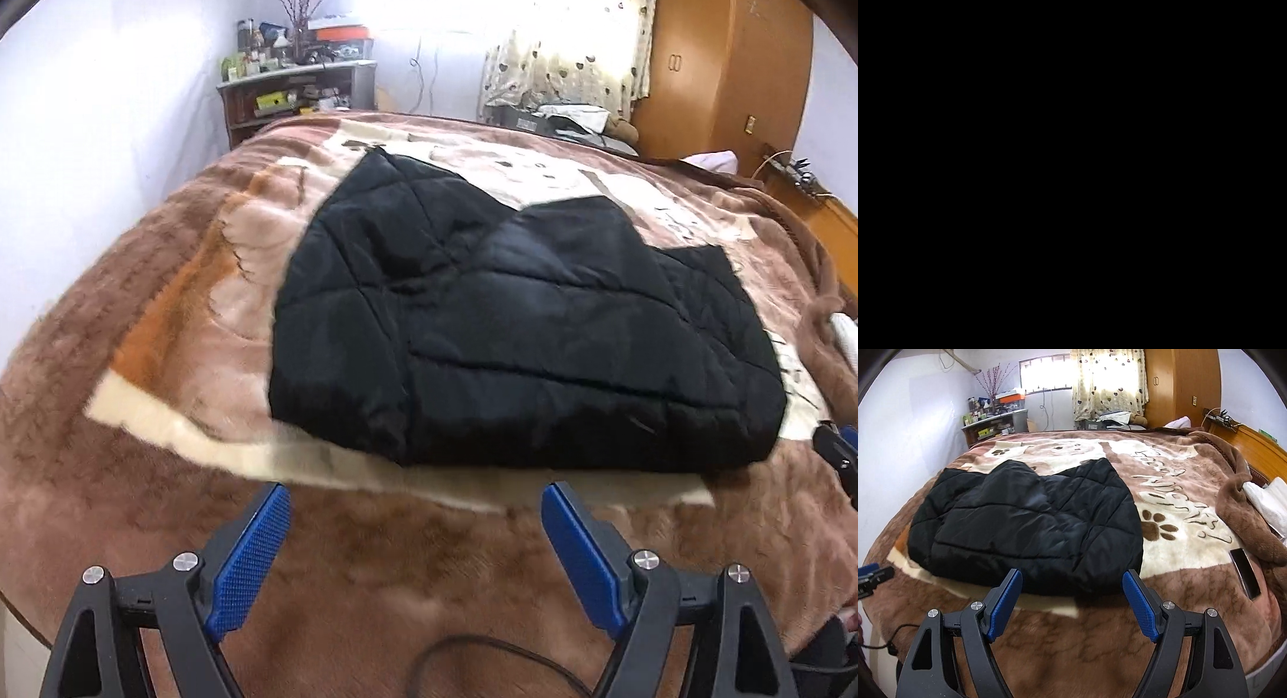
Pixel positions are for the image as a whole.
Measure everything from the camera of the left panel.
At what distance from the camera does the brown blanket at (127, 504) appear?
18.6 centimetres.
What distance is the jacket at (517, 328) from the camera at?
23.8 centimetres.
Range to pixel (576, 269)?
25.6 centimetres.
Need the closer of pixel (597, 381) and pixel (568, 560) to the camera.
Pixel (568, 560).
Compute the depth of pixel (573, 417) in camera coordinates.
23.5 centimetres.
